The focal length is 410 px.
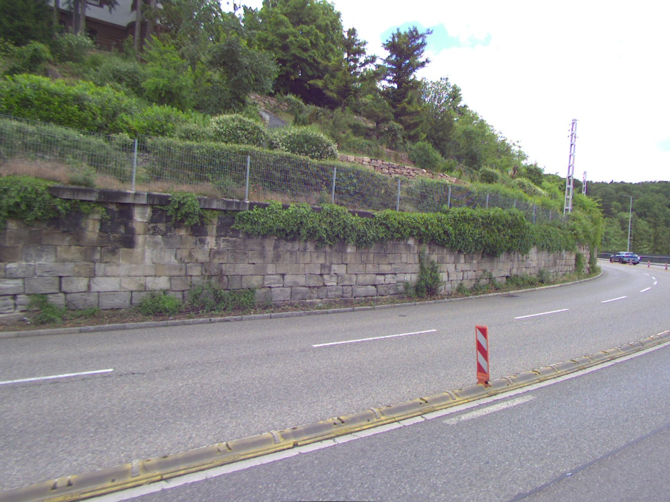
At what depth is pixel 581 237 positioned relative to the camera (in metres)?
25.2

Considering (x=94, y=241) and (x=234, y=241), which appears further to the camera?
(x=234, y=241)

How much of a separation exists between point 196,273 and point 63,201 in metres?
2.94

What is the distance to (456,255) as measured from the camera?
48.6 ft

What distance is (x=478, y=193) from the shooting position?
1654cm

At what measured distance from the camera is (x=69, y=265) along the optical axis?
27.0ft

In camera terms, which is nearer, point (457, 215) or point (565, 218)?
point (457, 215)

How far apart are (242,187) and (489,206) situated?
989 cm

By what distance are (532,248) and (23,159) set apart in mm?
19047

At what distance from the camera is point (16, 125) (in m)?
8.35

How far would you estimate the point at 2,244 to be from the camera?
7.70m

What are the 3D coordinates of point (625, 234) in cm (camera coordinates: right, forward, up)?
(4773, 6794, 268)

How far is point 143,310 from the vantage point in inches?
344

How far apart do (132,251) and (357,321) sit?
16.6ft

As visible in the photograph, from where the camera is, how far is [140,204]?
884 cm

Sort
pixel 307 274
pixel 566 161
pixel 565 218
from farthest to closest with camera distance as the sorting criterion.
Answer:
pixel 566 161 > pixel 565 218 > pixel 307 274

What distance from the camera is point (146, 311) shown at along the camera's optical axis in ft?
29.0

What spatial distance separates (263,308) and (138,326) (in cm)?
279

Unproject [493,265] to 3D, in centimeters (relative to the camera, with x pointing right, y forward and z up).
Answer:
(639, 1667, -55)

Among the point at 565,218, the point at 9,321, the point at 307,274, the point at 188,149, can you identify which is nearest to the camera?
the point at 9,321

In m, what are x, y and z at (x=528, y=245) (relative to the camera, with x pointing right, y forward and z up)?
(8.83, 18.86, 0.25)

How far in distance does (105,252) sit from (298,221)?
4.41 m

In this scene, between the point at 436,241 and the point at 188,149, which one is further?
the point at 436,241
